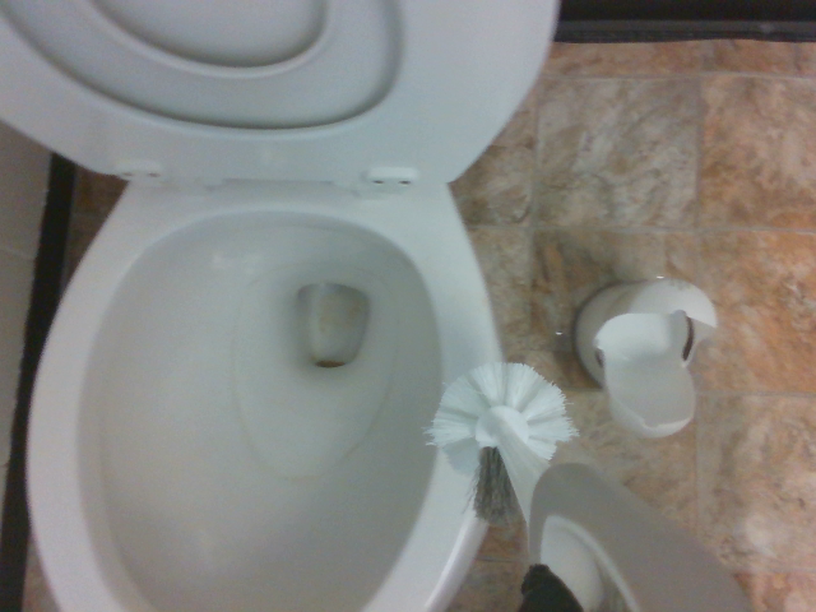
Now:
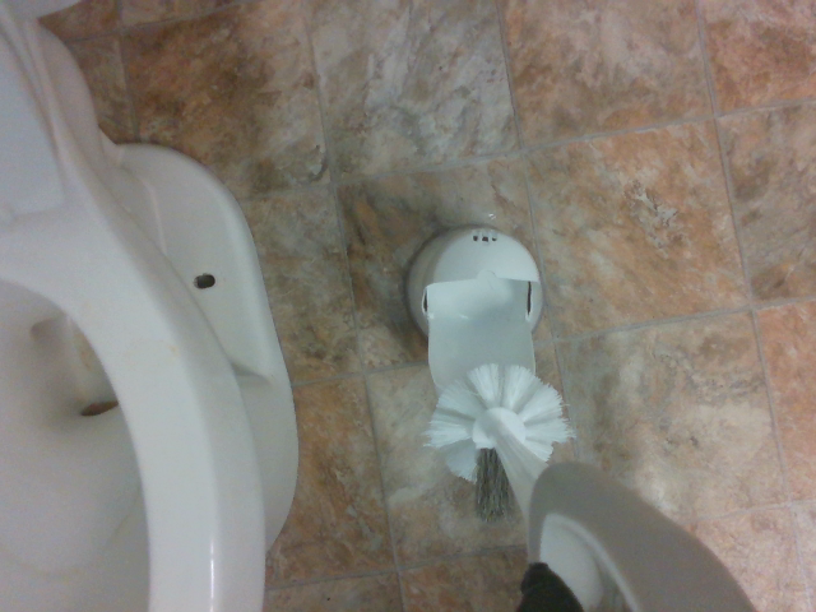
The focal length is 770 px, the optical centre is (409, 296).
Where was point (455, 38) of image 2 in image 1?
[658, 130]
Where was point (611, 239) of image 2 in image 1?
[761, 316]
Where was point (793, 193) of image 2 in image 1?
out of view
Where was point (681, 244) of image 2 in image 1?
out of view
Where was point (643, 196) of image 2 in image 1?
[793, 287]
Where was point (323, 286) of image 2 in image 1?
[508, 307]
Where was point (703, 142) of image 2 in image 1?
out of view
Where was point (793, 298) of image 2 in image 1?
out of view
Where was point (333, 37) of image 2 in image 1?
[555, 111]
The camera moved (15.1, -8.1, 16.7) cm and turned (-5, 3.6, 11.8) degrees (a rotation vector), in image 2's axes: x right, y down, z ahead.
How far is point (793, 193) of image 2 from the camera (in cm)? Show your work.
Match in image 1: out of view, so can't triangulate
Estimated depth: about 82.3 cm
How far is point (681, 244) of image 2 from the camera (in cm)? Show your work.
Match in image 1: out of view, so can't triangulate
Estimated depth: about 82.4 cm
